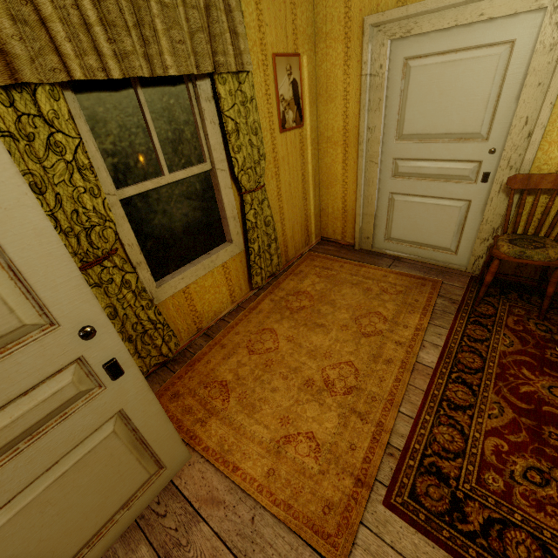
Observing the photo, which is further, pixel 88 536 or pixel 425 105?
pixel 425 105

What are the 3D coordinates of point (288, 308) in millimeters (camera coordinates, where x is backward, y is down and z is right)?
(-2916, 305, 96)

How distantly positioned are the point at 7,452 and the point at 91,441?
0.29 metres

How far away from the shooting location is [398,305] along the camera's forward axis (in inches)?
109

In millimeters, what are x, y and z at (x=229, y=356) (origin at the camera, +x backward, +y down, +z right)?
(-2465, 682, -435)

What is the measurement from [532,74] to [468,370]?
89.9 inches

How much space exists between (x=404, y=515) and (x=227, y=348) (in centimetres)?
168

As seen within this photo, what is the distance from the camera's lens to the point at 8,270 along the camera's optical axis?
2.85 feet

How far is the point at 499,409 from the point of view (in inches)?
72.2

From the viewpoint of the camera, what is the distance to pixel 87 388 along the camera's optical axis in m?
1.15

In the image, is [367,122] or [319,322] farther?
[367,122]

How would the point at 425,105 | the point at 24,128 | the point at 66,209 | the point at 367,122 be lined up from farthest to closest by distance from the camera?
the point at 367,122
the point at 425,105
the point at 66,209
the point at 24,128

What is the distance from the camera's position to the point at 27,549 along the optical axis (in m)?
1.13

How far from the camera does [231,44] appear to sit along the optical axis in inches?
77.7

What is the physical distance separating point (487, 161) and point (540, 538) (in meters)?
2.70

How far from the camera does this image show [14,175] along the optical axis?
81 centimetres

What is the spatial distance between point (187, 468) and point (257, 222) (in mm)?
2046

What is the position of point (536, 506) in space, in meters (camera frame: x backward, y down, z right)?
(-1.42, 1.16, 1.31)

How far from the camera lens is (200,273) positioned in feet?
8.21

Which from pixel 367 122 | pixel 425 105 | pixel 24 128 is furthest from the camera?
pixel 367 122

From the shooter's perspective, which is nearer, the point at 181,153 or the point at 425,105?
the point at 181,153

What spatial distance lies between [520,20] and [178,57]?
8.09 feet

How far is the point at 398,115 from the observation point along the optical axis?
2816 millimetres
